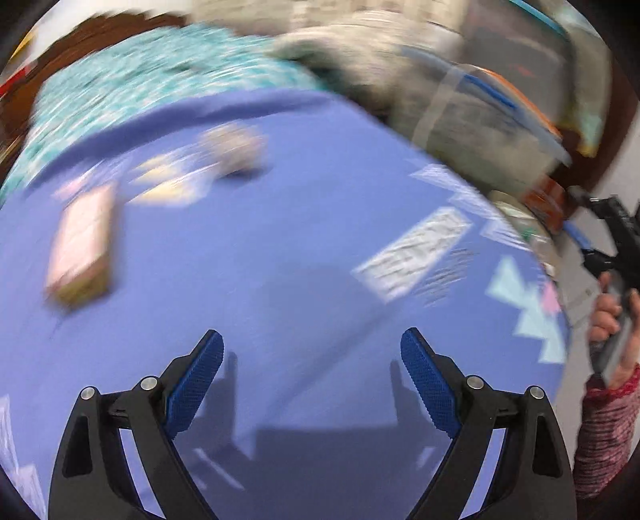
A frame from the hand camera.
Which is the more distant of pixel <116, 188> and pixel <150, 129>? Tell me briefly.
Answer: I'd go with pixel <150, 129>.
Quick check: how far is pixel <150, 129> from pixel <254, 82>? Report lengths in centimeters. No need to be exact. Tell me briefly.
Answer: It's about 29 centimetres.
Compute the depth of pixel <202, 99> in camera coordinates. Report lengths in centimeters. No need to be exact. Tell me briefly.
Answer: That's 31 centimetres.
Distance of pixel <187, 106> from the lens? Report lengths in centimeters. No need to be exact. Tell me briefly.
Answer: Depth: 29 centimetres.
How far from the camera would you say pixel <184, 221> is? Report lengths in centimeters. No need to be exact. Tell me briefly.
Answer: Its depth is about 18 centimetres.
